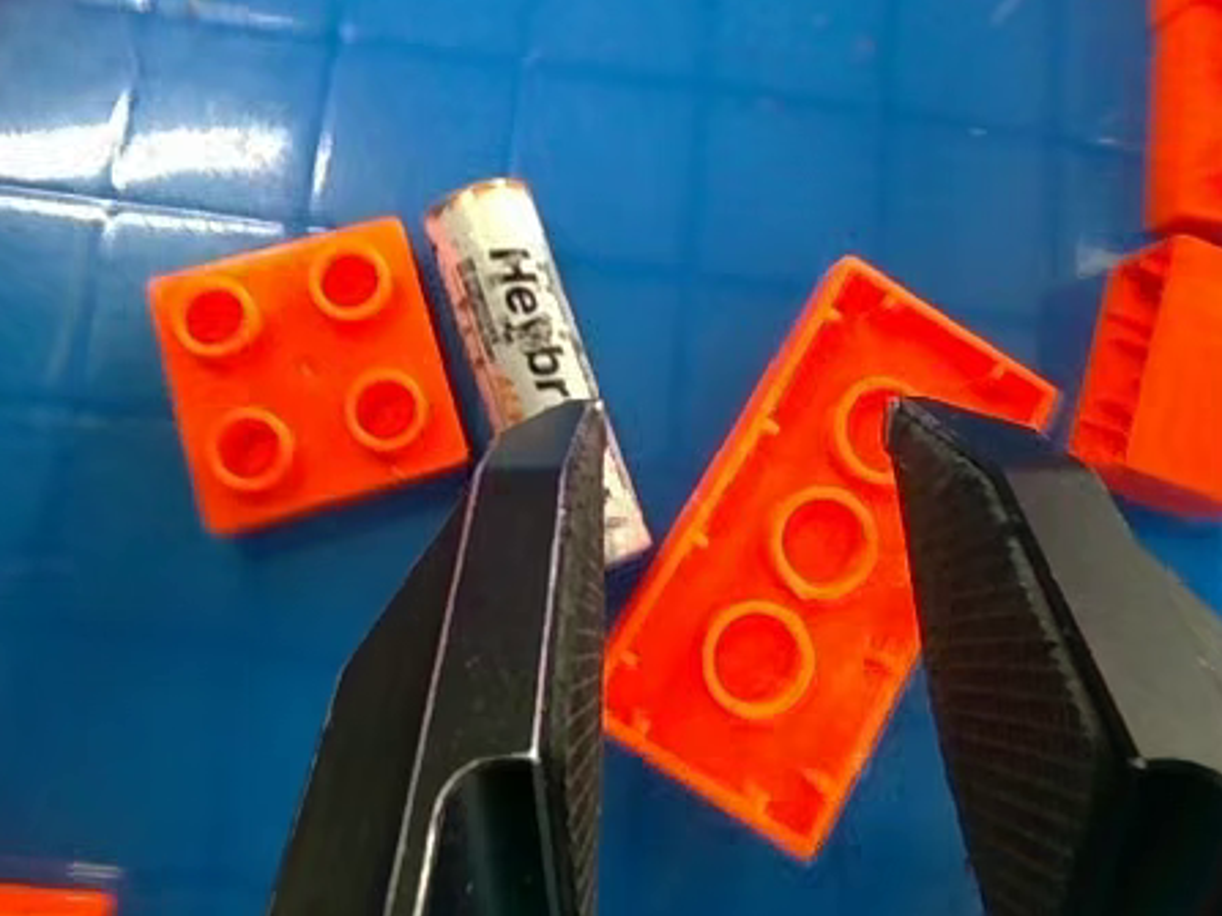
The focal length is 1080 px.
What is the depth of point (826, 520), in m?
0.128
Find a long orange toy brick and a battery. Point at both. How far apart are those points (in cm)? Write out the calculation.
Long orange toy brick: pixel (758, 657), depth ≈ 12.4 cm
Battery: pixel (485, 228), depth ≈ 12.8 cm
Offset across the image ≈ 5.9 cm
Depth offset = 12.8 − 12.4 = 0.4 cm
Distance = √(offset across the image² + depth offset²) = √(5.9² + 0.4²) = 5.9 cm
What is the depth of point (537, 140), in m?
0.150
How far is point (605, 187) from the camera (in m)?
0.150
